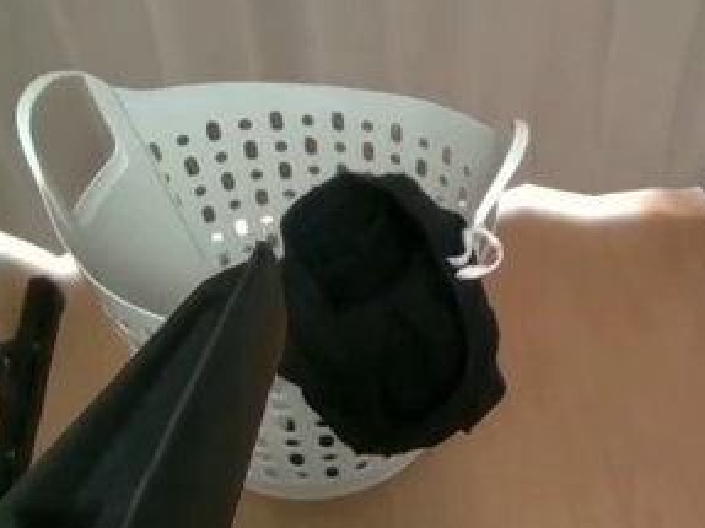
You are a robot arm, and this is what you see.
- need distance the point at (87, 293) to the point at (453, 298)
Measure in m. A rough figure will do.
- 0.72 meters.
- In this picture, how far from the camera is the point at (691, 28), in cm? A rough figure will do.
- 106 centimeters.
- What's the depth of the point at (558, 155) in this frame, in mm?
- 1197 millimeters.
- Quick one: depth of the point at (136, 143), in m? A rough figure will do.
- 0.92 meters.
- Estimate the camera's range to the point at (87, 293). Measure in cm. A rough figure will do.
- 119 centimeters.
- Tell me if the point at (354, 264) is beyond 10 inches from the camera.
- Yes.
